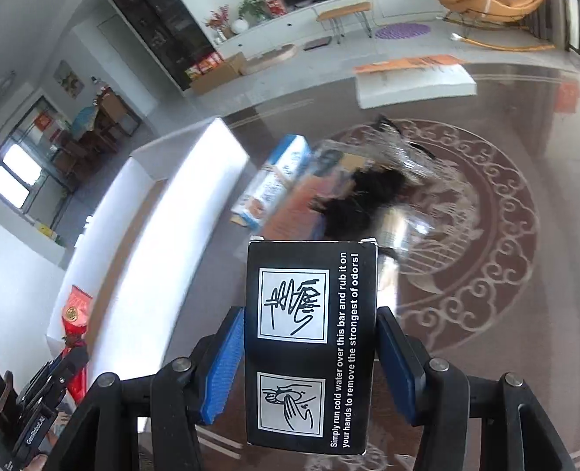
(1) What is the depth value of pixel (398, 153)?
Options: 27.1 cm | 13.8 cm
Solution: 27.1 cm
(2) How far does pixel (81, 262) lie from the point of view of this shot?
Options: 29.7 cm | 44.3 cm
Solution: 44.3 cm
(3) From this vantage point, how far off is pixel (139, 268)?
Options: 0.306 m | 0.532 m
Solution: 0.306 m
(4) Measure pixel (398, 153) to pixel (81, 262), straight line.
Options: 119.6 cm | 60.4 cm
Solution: 60.4 cm
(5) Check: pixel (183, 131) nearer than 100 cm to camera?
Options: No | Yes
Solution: Yes
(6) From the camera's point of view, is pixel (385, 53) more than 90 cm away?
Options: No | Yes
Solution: Yes
